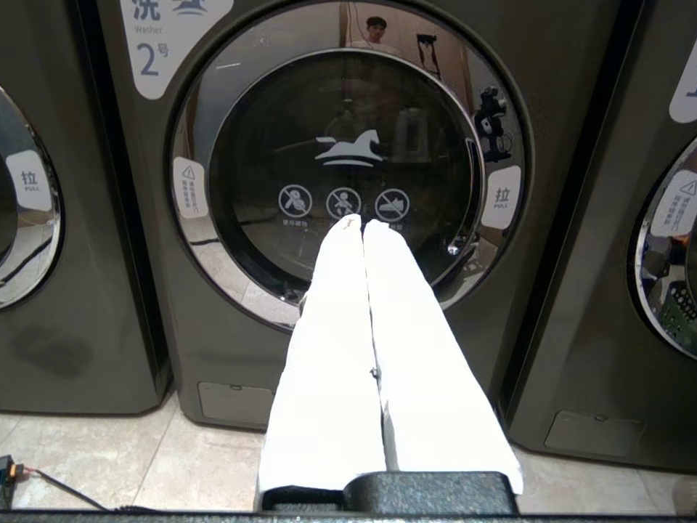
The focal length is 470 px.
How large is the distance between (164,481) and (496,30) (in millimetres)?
948

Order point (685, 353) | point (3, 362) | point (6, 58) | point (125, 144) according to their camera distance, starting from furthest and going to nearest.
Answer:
point (3, 362)
point (685, 353)
point (125, 144)
point (6, 58)

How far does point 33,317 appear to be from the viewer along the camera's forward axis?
0.86 meters

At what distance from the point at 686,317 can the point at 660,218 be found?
7.61 inches

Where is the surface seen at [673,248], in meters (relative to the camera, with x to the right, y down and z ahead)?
(0.477, -0.019, 0.730)

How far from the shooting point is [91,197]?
0.75 m

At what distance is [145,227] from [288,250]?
0.794 ft

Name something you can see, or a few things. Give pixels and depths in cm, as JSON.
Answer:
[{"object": "tiled floor", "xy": [93, 454], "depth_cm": 93.7}]

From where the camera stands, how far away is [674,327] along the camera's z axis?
0.80 metres

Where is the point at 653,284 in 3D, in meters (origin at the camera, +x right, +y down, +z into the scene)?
(0.469, 0.035, 0.762)

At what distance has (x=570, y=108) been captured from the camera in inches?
26.13

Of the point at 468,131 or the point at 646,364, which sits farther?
the point at 646,364

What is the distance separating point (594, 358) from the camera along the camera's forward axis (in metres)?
0.86

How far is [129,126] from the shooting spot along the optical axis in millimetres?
679

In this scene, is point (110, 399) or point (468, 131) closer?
point (468, 131)

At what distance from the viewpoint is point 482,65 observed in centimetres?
62.7

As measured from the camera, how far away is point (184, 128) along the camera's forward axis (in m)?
0.67

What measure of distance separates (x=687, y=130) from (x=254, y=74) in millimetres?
571
